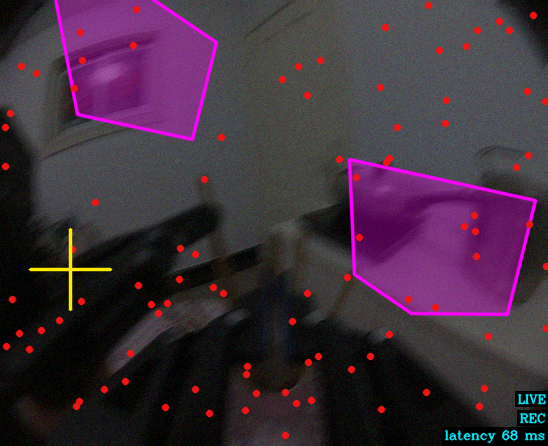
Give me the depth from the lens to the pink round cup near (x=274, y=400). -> about 161 mm
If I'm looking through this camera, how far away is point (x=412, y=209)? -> about 419 mm
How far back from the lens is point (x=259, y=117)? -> about 1419 mm
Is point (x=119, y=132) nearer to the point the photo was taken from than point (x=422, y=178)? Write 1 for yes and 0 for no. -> 0
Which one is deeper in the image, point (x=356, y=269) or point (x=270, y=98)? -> point (x=270, y=98)
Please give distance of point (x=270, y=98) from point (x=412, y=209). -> about 1221 mm
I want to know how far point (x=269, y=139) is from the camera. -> about 1404 mm
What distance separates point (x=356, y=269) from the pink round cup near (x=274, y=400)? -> about 158 mm
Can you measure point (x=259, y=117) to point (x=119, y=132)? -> about 1036 mm
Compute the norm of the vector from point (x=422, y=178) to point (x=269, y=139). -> about 1055 mm
